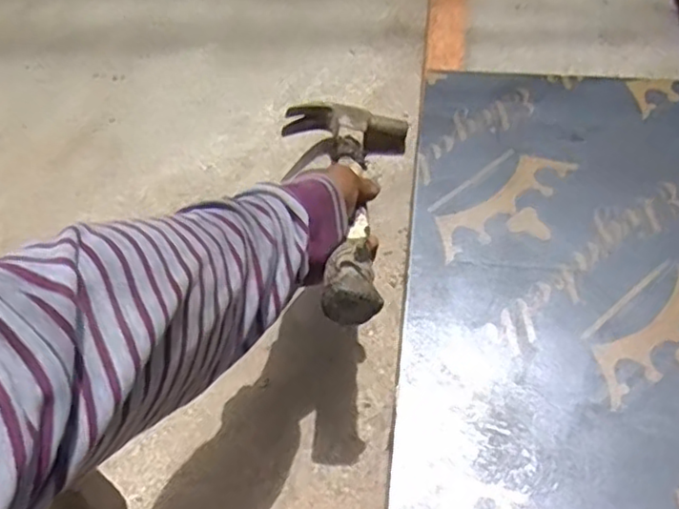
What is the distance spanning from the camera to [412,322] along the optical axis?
0.57m

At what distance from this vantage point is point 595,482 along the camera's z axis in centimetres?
48.3

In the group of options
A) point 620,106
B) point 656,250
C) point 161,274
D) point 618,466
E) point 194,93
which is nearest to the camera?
point 161,274

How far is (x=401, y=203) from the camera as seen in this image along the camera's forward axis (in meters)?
0.71

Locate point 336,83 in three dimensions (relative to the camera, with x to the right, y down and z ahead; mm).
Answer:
(-4, -203, 802)

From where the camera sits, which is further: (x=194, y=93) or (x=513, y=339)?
(x=194, y=93)

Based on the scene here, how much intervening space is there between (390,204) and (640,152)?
0.25m

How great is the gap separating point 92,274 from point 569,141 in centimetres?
52.3

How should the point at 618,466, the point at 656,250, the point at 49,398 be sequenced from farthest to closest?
1. the point at 656,250
2. the point at 618,466
3. the point at 49,398

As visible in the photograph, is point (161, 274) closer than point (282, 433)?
Yes

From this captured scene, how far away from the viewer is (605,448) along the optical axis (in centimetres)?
49.8

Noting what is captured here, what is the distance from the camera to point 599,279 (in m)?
0.58

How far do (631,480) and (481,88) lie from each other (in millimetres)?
423

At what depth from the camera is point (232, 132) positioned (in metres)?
0.76

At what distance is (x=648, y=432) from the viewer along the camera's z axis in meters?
0.50

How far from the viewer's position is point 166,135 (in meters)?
0.76

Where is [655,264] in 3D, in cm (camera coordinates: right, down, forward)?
(27.6, 0.9, 58.9)

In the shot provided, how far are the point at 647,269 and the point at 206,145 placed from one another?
0.47 meters

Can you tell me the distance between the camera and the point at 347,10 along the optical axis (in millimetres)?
886

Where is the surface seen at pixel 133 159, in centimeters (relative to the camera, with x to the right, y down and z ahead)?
(-22.6, -10.4, 74.2)

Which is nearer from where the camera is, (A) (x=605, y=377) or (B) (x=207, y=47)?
(A) (x=605, y=377)

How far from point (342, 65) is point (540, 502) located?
21.62 inches

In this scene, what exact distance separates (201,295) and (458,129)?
43.0 cm
